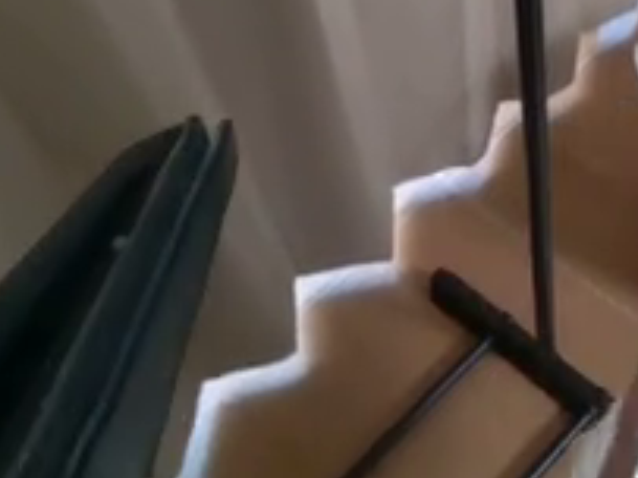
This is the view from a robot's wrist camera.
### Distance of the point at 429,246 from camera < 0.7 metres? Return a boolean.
false

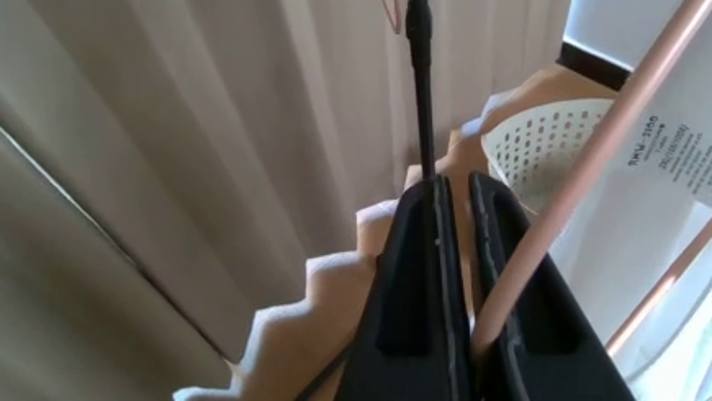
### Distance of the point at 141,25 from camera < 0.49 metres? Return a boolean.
false

